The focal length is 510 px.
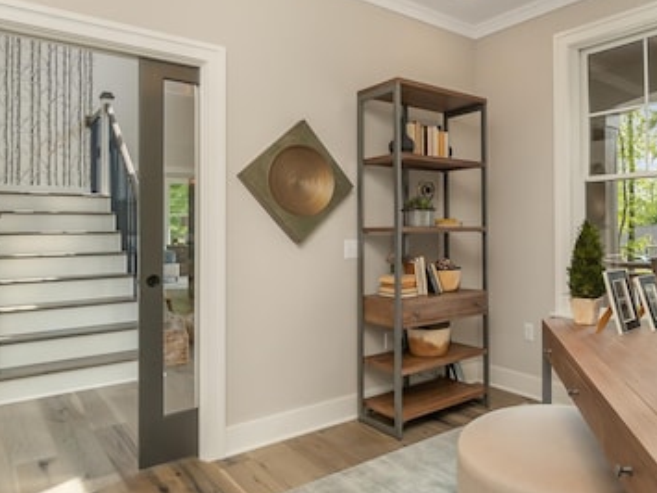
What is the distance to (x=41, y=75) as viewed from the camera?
234 inches

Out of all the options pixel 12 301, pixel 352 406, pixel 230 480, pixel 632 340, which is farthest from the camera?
pixel 12 301

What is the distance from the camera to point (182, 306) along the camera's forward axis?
286 cm

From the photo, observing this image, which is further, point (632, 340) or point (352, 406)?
point (352, 406)

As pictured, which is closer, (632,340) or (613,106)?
(632,340)

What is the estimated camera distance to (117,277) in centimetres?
475

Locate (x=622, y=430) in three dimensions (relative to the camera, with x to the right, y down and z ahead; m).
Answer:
(0.68, 0.43, 1.08)

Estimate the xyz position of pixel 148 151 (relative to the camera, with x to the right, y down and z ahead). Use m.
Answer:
(-0.85, -0.48, 2.74)

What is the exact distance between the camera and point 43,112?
19.6 ft

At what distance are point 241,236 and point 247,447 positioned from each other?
1.15m

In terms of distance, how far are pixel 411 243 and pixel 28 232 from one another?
10.8ft

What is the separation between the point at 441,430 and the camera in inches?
117

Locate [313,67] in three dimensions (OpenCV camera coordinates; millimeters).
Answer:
(-67, -1086, 3103)

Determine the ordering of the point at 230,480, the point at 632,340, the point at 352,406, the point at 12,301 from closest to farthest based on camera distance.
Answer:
the point at 632,340
the point at 230,480
the point at 352,406
the point at 12,301

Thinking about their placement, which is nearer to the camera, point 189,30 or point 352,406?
point 189,30

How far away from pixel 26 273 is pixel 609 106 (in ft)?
15.0

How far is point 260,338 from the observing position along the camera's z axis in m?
3.00

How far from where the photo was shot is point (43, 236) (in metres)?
4.81

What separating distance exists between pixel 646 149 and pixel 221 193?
2.51 m

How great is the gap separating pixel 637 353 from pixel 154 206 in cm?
231

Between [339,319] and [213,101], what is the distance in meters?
1.46

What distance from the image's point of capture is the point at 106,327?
4462 millimetres

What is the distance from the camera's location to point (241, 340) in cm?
294
